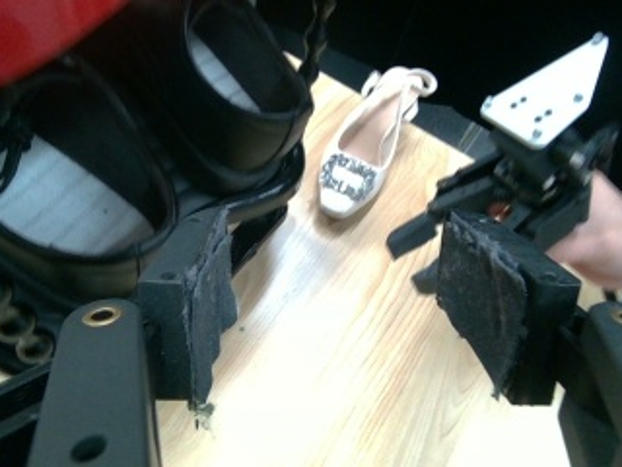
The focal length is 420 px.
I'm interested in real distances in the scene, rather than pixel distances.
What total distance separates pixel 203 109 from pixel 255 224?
0.177m

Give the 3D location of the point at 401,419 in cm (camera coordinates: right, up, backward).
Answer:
(7.7, -15.8, -36.2)

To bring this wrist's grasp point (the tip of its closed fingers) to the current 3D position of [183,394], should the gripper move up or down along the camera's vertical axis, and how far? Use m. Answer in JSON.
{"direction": "down", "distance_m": 0.028}

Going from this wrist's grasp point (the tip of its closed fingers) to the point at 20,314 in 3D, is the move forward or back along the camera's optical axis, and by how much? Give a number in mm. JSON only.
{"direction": "forward", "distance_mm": 58}

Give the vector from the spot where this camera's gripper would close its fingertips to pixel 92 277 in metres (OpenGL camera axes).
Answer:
(-0.104, -0.018, -0.075)

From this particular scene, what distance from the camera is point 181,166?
0.957 feet

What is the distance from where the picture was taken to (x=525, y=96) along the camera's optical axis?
26.9 centimetres

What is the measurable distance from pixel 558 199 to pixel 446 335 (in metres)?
0.183

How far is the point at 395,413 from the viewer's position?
364 millimetres

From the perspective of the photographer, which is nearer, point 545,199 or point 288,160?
point 545,199

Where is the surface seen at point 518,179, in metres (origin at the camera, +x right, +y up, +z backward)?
(0.142, 0.037, -0.296)

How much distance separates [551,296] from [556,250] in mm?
271

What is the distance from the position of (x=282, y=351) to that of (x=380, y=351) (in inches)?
3.59

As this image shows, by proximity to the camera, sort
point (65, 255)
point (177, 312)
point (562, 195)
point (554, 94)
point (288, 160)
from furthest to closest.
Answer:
point (288, 160) > point (562, 195) > point (554, 94) > point (65, 255) > point (177, 312)

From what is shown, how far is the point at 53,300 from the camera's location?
198 millimetres

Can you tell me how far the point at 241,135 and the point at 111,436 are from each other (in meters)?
0.241

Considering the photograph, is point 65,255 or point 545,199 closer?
point 65,255

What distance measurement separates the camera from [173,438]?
1.032 ft

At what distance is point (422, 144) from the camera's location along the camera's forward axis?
0.575 meters

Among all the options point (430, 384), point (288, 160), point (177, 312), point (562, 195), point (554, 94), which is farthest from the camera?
point (430, 384)

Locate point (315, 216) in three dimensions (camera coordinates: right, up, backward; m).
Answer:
(0.005, 0.018, -0.465)

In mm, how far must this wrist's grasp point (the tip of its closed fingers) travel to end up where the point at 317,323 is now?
295

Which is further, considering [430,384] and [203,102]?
[430,384]

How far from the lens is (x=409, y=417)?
36.5 cm

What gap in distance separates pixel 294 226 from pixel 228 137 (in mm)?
190

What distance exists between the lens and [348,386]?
368 millimetres

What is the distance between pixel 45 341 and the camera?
0.192 meters
